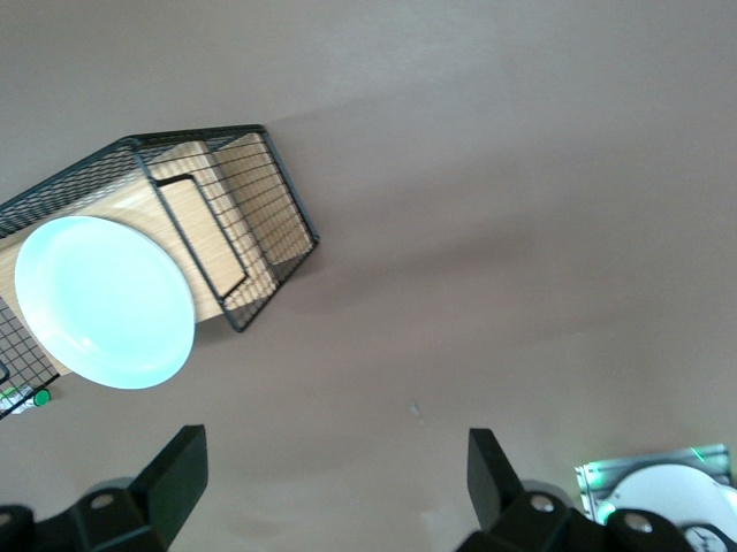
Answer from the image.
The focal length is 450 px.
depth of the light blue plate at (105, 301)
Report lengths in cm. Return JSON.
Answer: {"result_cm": 45.1}
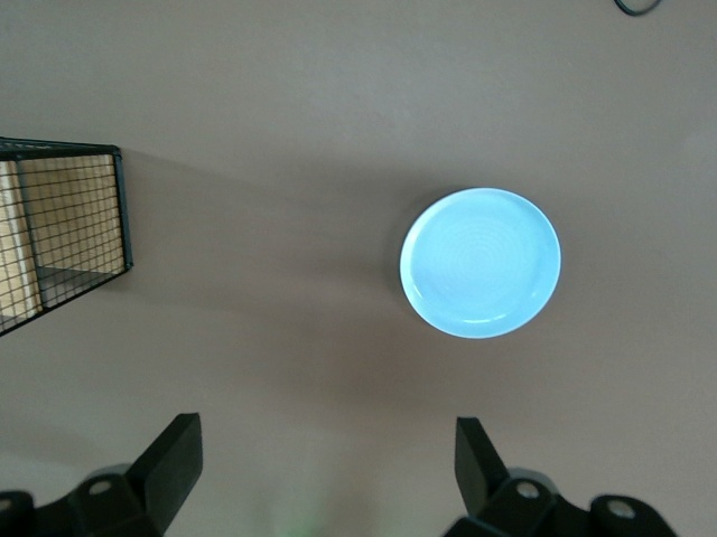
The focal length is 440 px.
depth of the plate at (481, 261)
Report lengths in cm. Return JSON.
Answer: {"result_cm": 52.5}
